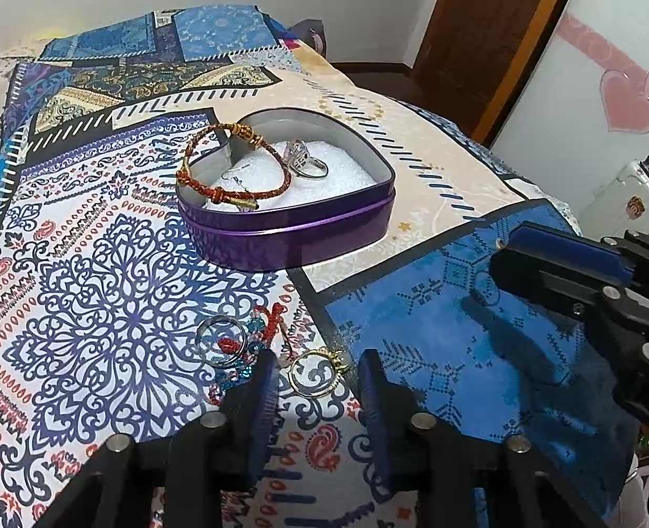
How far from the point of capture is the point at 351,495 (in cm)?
9.1

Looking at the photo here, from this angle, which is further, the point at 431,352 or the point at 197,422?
the point at 431,352

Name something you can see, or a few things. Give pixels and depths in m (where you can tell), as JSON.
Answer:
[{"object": "gold ring", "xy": [317, 372]}, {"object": "silver ring", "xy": [221, 340]}, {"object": "purple heart-shaped tin", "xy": [288, 240], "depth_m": 0.136}, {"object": "brown door", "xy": [487, 36], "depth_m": 1.279}, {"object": "braided orange bracelet", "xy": [236, 193]}]

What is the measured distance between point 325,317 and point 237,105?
205mm

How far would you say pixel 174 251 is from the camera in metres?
0.151

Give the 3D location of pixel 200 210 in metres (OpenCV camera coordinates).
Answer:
(-0.050, -0.022, 0.123)

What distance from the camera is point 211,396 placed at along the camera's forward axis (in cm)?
11.0

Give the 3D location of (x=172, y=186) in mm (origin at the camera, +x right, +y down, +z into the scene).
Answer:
(-94, -49, 181)

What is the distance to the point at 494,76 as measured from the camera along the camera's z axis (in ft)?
4.524

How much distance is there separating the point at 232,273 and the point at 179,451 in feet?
0.308

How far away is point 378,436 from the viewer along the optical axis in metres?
0.077

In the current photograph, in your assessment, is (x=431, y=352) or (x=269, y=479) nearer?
(x=269, y=479)

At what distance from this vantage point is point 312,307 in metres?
0.138

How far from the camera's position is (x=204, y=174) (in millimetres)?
149

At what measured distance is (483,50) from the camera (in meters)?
1.353

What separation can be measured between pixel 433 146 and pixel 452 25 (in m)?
1.933

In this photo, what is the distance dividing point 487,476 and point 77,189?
0.837 feet

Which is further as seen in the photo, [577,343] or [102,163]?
[102,163]
